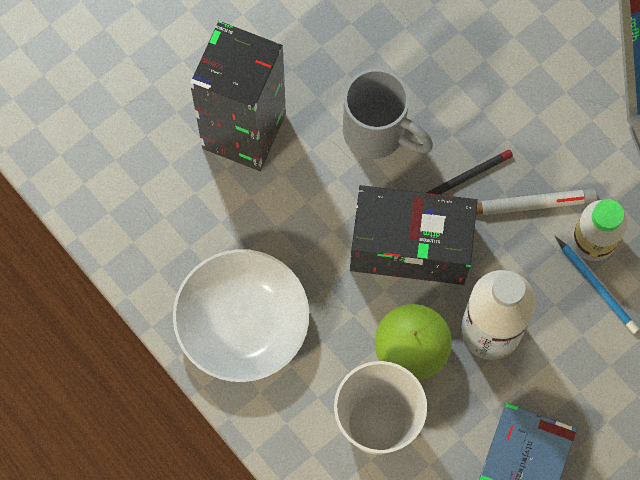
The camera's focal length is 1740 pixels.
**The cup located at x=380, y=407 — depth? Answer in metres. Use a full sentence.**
The estimated depth of the cup located at x=380, y=407 from the camera is 1.8 metres.

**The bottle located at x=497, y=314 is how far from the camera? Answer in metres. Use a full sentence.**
The range from the camera to the bottle located at x=497, y=314 is 1.6 metres.

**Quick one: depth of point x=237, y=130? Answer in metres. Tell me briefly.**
Point x=237, y=130 is at a depth of 1.7 metres.

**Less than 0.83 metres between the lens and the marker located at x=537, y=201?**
no

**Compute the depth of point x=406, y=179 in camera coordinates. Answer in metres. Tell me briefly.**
The photo places point x=406, y=179 at a depth of 1.8 metres.

